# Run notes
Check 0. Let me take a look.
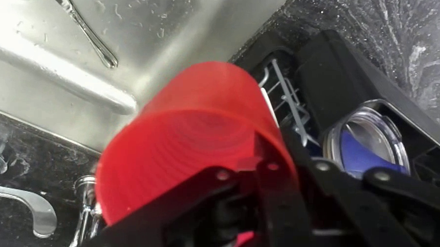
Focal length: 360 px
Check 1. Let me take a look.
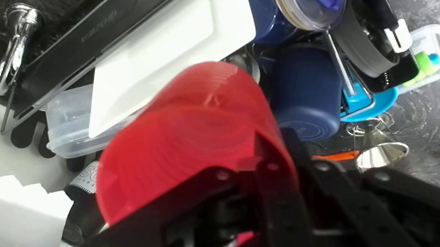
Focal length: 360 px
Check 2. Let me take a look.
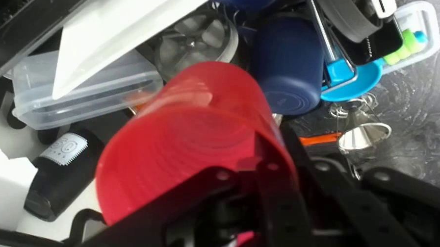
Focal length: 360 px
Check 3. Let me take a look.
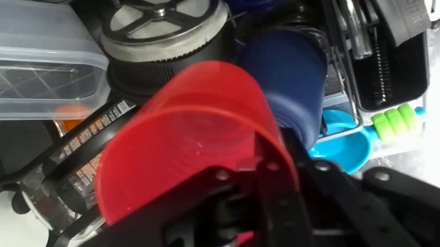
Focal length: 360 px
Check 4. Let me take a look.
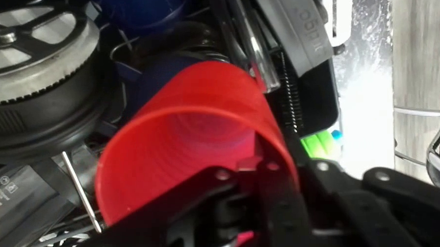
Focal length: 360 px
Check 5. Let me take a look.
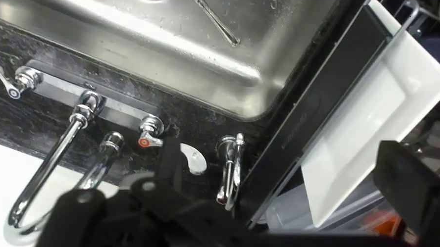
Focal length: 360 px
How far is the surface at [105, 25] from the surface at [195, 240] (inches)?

Close to 24.7 inches.

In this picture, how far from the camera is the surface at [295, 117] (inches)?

Estimated at 18.6 inches.

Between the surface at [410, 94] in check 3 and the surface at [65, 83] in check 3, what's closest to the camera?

Looks like the surface at [410, 94] in check 3.

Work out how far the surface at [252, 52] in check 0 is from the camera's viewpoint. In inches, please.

Approximately 15.3 inches.

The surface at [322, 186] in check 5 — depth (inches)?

I'd estimate 14.9 inches.

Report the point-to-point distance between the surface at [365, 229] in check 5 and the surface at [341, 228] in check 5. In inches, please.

They're about 1.3 inches apart.

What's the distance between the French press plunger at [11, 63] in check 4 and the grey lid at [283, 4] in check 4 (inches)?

About 5.6 inches, straight-line.

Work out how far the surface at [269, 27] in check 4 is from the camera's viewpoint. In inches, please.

Somewhere near 7.5 inches.

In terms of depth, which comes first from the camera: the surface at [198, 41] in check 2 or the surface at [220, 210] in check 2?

The surface at [220, 210] in check 2 is closer to the camera.

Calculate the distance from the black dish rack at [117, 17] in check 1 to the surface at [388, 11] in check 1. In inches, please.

Just about 10.3 inches.

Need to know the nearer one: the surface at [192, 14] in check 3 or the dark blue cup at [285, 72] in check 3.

That would be the surface at [192, 14] in check 3.

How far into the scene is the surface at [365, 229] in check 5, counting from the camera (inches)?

Approximately 22.3 inches.

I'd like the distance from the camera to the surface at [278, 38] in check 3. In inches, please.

Around 13.4 inches.

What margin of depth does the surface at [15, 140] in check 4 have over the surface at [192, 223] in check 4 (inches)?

Just about 3.3 inches.

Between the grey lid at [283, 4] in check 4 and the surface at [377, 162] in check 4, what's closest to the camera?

The grey lid at [283, 4] in check 4, it seems.

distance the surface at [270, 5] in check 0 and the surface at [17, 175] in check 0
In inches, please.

Estimated: 17.0 inches.

